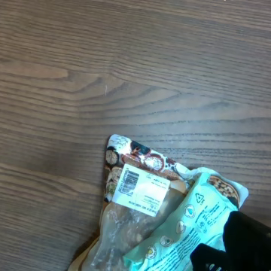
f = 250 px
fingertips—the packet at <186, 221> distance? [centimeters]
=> About 15.6 cm
